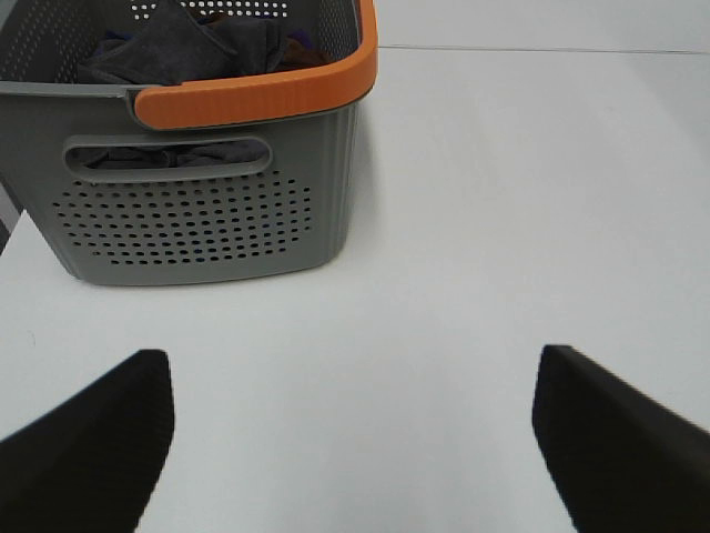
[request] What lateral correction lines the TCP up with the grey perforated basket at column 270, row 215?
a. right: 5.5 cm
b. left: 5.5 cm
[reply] b.
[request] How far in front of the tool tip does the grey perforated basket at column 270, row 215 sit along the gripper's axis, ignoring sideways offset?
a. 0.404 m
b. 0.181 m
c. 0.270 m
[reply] c.
